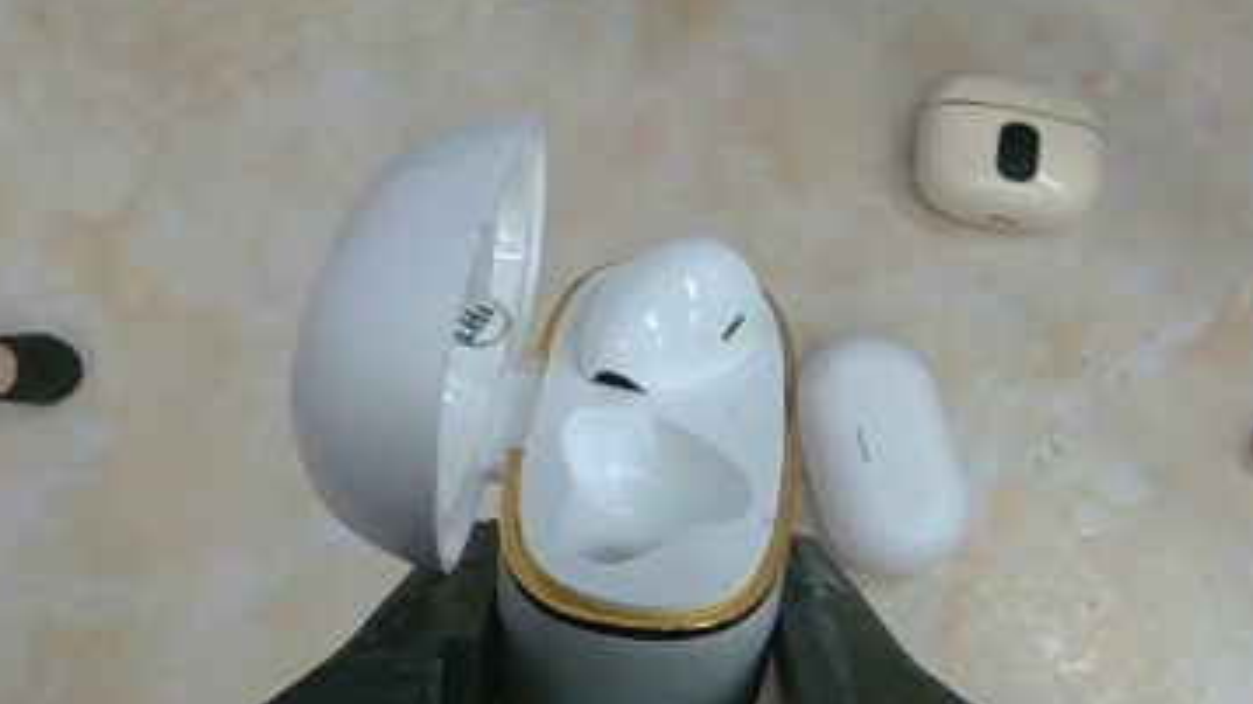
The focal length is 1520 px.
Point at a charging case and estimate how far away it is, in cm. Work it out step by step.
Pixel: (456, 429)
Edge pixels: (380, 175), (758, 684)
Apparent size = sqrt((758 - 380)^2 + (684 - 175)^2) = 634 px
Physical size: about 5.1 cm
Depth = focal length * physical size / apparent size = 1520 * 5.1 / 634 = 12.2 cm
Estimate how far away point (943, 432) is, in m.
0.412
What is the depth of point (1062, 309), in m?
0.446
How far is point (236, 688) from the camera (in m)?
0.396
